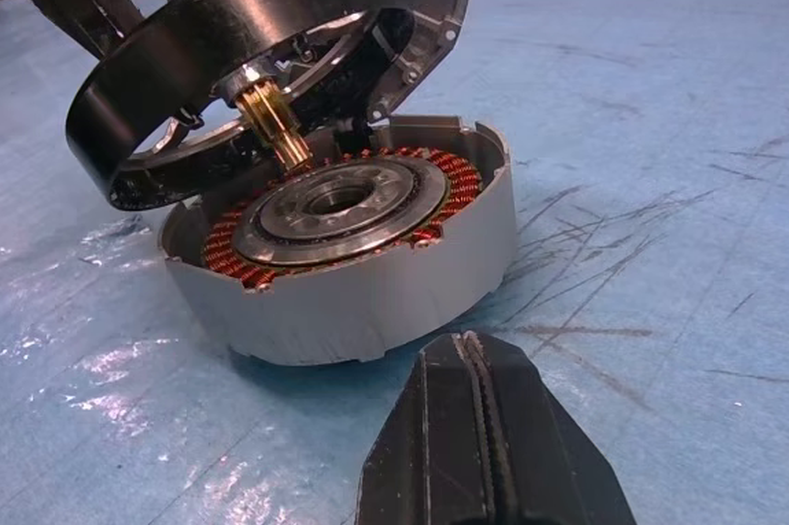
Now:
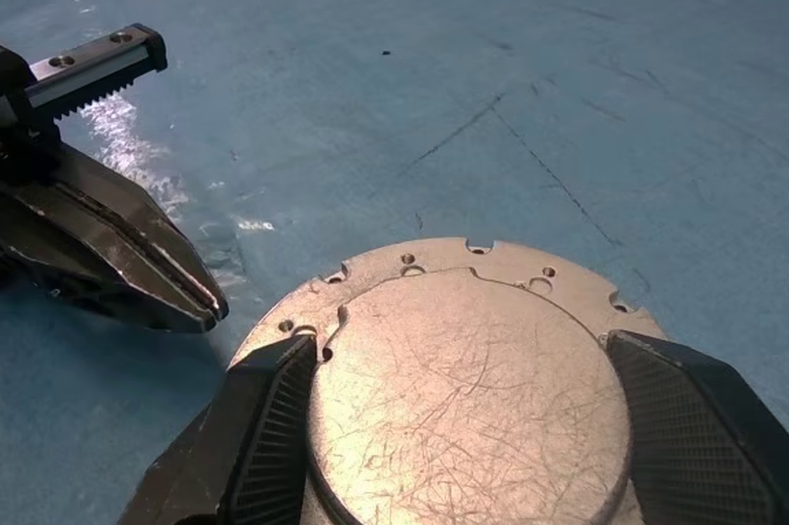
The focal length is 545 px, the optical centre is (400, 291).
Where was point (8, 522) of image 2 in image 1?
[1, 421]
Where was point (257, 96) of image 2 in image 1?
hidden
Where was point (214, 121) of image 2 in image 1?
hidden
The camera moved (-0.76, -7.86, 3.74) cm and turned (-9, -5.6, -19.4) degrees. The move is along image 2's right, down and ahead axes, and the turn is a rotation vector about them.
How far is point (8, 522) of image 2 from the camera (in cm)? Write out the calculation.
Match in image 1: (1, 421)
Lens distortion: small
Without the rotation = (1, 421) rotated by (9, 5.6, 19.4) degrees = (74, 209)
Disparity in y = 209 - 522 = -313 px
Pixels from centre = 209 - 291 = -82 px
Depth = (focal length * move down - pixels from centre * move ahead) / disparity = (545 * (-7.86) - (-82) * 3.74) / (-313) = (-4283.7 - (-306.68)) / (-313) = -3977.02 / (-313) = 12.7 cm
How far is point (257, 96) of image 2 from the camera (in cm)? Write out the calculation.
Match in image 1: hidden, so can't triangulate
Depth ~ 24.4 cm
